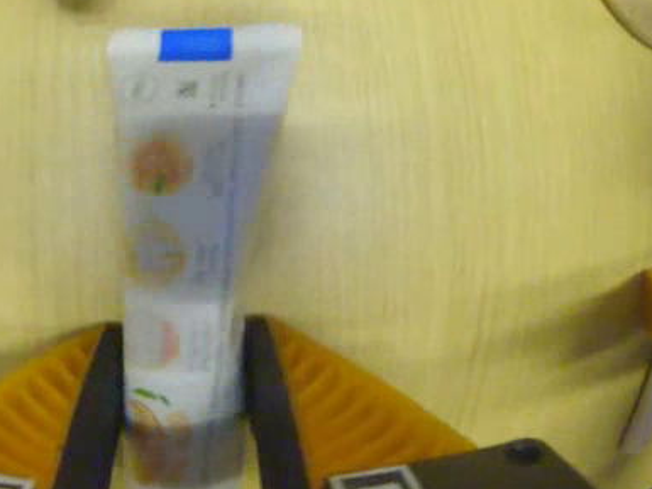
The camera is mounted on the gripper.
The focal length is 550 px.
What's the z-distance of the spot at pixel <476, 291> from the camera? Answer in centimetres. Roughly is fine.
The depth is 19 centimetres.

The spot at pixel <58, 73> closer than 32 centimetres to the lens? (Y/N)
Y

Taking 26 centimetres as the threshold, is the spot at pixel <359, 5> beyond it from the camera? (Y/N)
N

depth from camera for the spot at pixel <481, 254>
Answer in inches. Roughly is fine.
About 7 inches.

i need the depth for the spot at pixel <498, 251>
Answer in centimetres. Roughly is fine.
19 centimetres, roughly.

